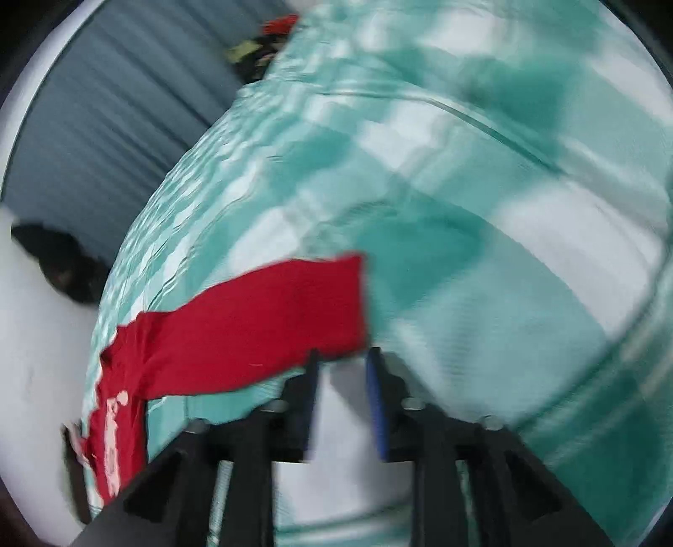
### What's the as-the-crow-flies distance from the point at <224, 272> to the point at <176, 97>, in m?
2.279 m.

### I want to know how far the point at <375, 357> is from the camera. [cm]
9.9 cm.

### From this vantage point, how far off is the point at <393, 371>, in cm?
9.9 cm.

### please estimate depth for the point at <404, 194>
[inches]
5.4 in.

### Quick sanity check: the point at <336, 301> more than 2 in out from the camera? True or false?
True.

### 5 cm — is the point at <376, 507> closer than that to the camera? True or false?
False.

